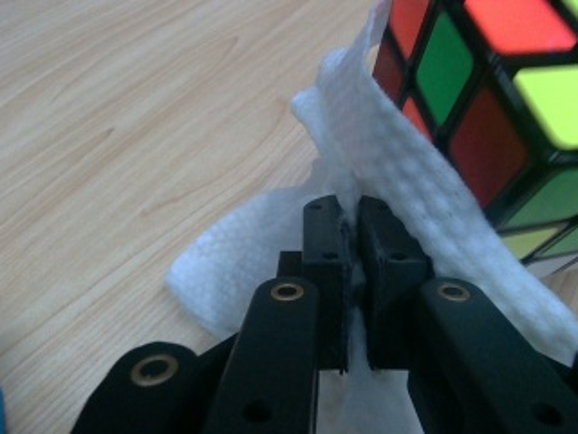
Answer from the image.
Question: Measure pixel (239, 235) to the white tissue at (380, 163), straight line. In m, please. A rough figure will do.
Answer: Straight line: 0.09 meters.

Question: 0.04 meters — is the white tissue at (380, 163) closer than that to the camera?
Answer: no

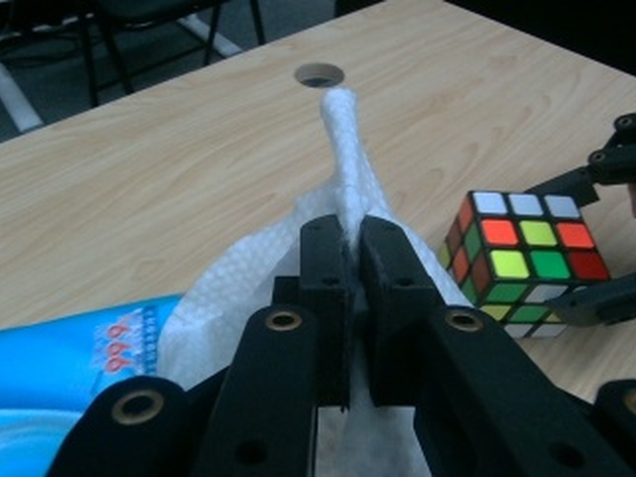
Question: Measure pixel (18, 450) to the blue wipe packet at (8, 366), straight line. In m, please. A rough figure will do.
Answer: Straight line: 0.03 meters.

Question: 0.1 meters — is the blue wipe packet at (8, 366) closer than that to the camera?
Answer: no

